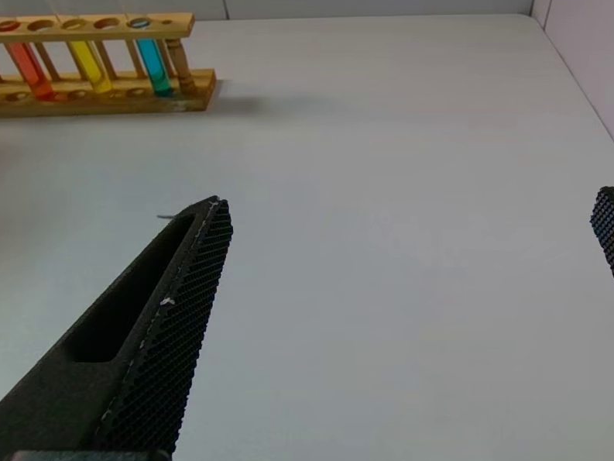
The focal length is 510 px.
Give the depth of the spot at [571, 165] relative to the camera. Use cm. 44.0 centimeters
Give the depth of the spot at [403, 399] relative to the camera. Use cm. 27.5 centimeters
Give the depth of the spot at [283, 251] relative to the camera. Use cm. 37.6 centimeters
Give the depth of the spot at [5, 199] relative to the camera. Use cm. 43.1 centimeters
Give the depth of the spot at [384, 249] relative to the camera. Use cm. 37.2 centimeters
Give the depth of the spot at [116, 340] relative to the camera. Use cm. 8.7 centimeters
